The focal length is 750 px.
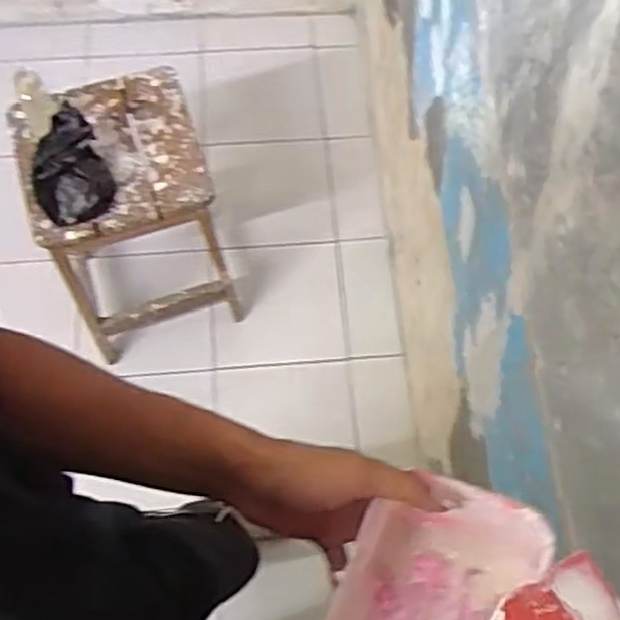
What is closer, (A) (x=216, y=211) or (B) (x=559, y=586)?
(B) (x=559, y=586)

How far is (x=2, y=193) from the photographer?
1.798 metres

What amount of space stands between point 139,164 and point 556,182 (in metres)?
0.793

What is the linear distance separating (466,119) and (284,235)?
881 mm

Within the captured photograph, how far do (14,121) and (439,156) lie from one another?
730 millimetres

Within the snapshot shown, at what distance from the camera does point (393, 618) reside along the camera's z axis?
0.473 m

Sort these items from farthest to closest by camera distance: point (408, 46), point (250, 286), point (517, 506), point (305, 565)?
point (250, 286) → point (305, 565) → point (408, 46) → point (517, 506)

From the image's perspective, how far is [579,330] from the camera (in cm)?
67.0

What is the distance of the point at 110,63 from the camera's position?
6.908 ft

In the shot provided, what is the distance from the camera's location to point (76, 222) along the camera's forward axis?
1.235 metres

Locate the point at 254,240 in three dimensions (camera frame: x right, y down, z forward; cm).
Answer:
(-13.4, -16.8, 183.7)

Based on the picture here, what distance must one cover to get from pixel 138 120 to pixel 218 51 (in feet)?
2.676

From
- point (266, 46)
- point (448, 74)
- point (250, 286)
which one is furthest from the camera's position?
point (266, 46)

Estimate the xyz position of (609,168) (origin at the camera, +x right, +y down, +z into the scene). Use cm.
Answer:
(23.4, -11.1, 58.1)

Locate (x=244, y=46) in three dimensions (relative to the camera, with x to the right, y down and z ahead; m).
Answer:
(-0.177, -0.718, 2.082)

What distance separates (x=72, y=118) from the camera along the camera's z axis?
3.682 feet

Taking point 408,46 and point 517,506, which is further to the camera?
point 408,46

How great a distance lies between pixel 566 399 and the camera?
2.479ft

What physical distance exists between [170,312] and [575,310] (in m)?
1.043

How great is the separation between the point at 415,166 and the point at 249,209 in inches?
17.29

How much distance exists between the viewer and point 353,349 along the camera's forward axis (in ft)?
5.613

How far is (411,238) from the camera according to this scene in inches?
63.51

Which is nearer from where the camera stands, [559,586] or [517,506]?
[559,586]
